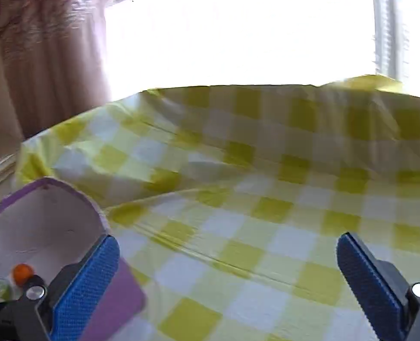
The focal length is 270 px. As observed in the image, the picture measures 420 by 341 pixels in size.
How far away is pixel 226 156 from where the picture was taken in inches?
21.03

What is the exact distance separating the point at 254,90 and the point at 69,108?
0.440 meters

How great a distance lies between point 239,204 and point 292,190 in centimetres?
9.8

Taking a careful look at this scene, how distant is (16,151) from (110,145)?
1.081ft

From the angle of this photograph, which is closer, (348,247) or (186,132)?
(348,247)

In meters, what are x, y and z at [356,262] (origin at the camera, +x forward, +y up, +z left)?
(0.087, -0.036, -0.055)

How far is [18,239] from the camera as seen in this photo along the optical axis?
14.64 inches

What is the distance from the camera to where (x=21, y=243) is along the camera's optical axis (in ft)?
1.234

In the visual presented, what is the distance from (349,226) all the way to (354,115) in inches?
7.83

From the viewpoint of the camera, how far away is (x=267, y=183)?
486 millimetres

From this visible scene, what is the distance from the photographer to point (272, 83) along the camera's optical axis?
0.470 meters

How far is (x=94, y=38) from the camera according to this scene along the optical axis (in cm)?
51.8

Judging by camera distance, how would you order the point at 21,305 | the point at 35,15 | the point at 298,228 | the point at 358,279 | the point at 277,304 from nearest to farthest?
1. the point at 21,305
2. the point at 358,279
3. the point at 277,304
4. the point at 298,228
5. the point at 35,15

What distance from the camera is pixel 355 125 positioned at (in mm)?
420

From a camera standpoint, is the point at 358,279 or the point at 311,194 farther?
the point at 311,194

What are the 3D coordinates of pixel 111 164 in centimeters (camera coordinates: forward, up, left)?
(48.5, 1.0, 18.8)

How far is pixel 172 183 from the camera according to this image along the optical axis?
0.501 m

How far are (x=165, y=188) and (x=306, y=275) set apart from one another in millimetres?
301

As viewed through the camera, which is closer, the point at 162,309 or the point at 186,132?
the point at 162,309

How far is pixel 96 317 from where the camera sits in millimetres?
240

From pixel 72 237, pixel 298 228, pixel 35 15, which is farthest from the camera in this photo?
pixel 35 15

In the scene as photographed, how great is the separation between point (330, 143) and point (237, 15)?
1.071 ft

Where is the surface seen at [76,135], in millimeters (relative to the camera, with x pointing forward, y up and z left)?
(474, 65, 264)
